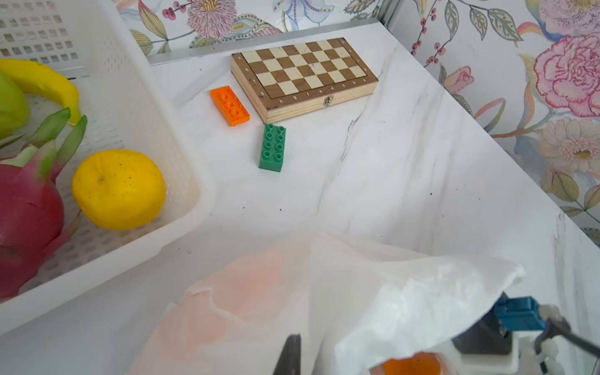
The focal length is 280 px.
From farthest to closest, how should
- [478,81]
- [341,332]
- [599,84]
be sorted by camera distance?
[478,81]
[599,84]
[341,332]

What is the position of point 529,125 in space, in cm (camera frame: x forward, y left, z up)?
(58.0, -49.5, 12.5)

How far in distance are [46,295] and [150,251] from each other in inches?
2.40

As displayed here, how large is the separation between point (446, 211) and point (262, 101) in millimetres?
338

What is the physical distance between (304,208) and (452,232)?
0.795 ft

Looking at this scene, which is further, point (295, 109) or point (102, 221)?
point (295, 109)

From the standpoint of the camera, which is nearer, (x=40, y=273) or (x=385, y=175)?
(x=40, y=273)

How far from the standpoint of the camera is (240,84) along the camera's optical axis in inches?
18.34

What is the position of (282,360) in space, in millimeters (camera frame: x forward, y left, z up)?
(79, 5, -46)

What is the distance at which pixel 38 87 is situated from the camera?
344 mm

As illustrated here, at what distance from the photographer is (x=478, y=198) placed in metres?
0.481

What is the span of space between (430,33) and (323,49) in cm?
33.9

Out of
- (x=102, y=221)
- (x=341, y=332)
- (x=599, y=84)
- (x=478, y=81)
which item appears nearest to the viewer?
(x=341, y=332)

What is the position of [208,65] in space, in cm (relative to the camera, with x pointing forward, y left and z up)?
(47.3, 14.9, 18.8)

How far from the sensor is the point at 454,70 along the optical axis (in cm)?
66.6

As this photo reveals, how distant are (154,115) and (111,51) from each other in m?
0.124

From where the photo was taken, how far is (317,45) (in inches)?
20.71

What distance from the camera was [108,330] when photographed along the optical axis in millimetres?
270

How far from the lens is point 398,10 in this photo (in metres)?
0.724

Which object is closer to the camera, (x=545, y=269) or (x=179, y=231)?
(x=179, y=231)

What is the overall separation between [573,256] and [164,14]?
2.586ft

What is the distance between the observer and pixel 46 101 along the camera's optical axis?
360 millimetres

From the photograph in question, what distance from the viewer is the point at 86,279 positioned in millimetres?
195
